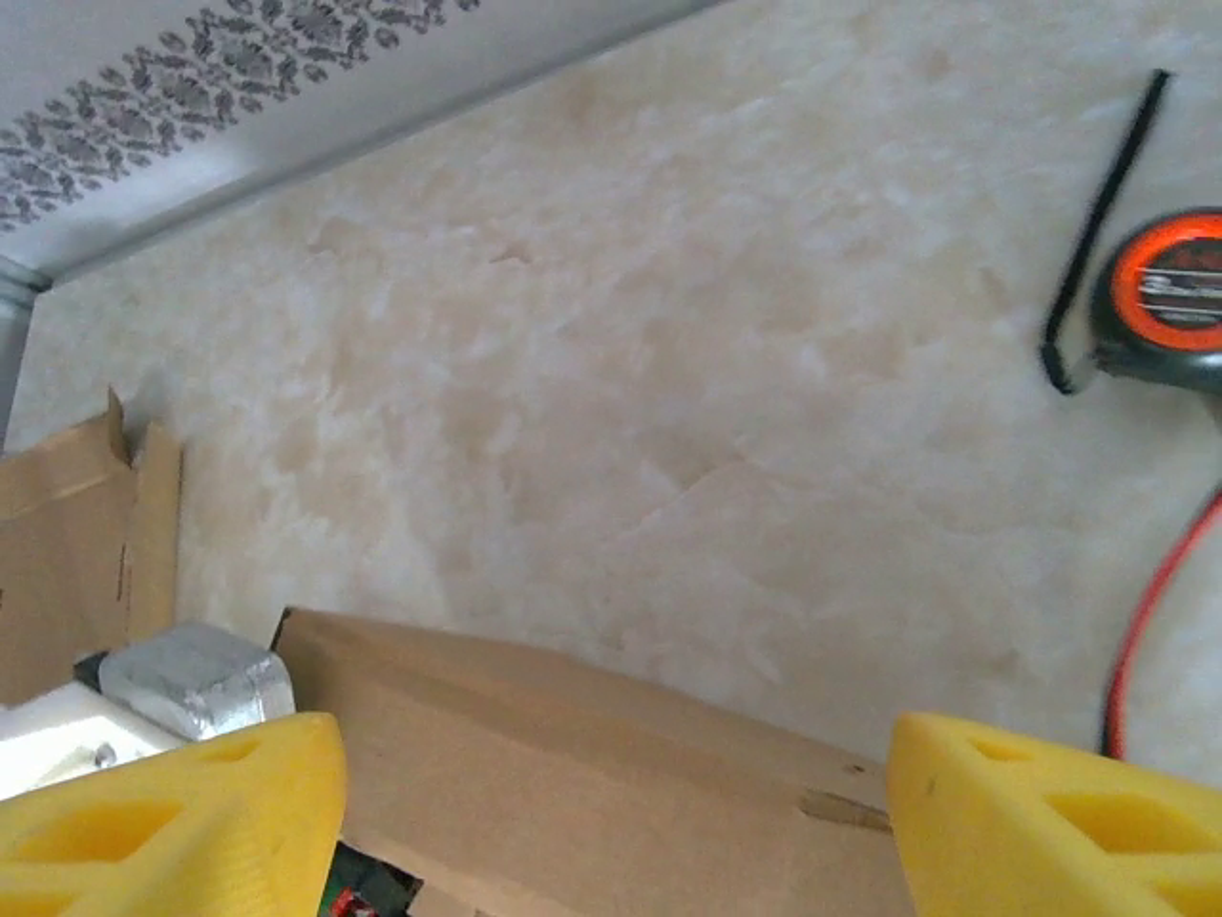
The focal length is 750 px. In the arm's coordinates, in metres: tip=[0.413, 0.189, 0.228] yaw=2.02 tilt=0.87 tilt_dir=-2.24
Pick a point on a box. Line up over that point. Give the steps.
Box: pixel (545, 784)
Spot straight below the gripper: (883, 720)
Error right in the picture ≈ -0.051 m
Error up in the picture ≈ -0.011 m
Picture right, in the arm's axes = (cos(yaw), sin(yaw)) = (cos(2.02), sin(2.02)) = (-0.434, 0.901)
Picture up, in the arm's axes = (-sin(yaw), cos(yaw)) = (-0.901, -0.434)
Move = error right × picture right + error up × picture up = -0.051 × (-0.434, 0.901) + (-0.011) × (-0.901, -0.434) = (0.032, -0.041) m
Target = tip + move = (0.413, 0.189) + (0.032, -0.041) = (0.445, 0.148) m
Distance to move = √(0.032² + (-0.041)²) = 0.052 m
Lined up before moving (within 0.02 m)? 0.052 ≥ 0.02, so no
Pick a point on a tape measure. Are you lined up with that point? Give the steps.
Tape measure: pixel (1156, 300)
Spot straight below the gripper: (883, 720)
Error right in the picture ≈ 0.105 m
Error up in the picture ≈ 0.129 m
Picture right, in the arm's axes = (cos(yaw), sin(yaw)) = (cos(2.02), sin(2.02)) = (-0.434, 0.901)
Picture up, in the arm's axes = (-sin(yaw), cos(yaw)) = (-0.901, -0.434)
Move = error right × picture right + error up × picture up = 0.105 × (-0.434, 0.901) + 0.129 × (-0.901, -0.434) = (-0.162, 0.039) m
Target = tip + move = (0.413, 0.189) + (-0.162, 0.039) = (0.251, 0.228) m
Distance to move = √((-0.162)² + 0.039²) = 0.167 m
Lined up (within 0.02 m)? 0.167 ≥ 0.02, so no
